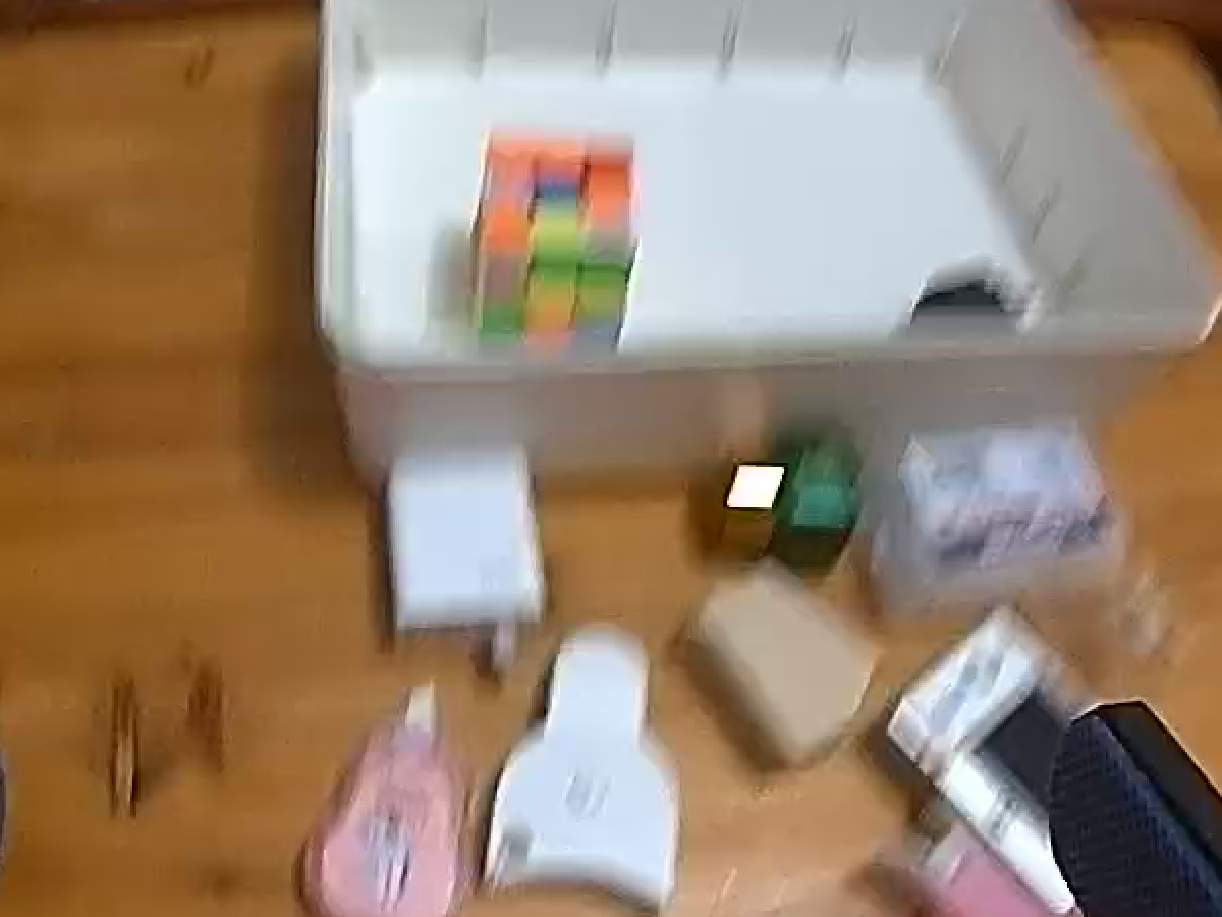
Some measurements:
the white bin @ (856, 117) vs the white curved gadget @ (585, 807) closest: white curved gadget
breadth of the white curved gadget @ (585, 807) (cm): 4.7
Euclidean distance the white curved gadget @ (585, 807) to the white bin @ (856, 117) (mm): 355
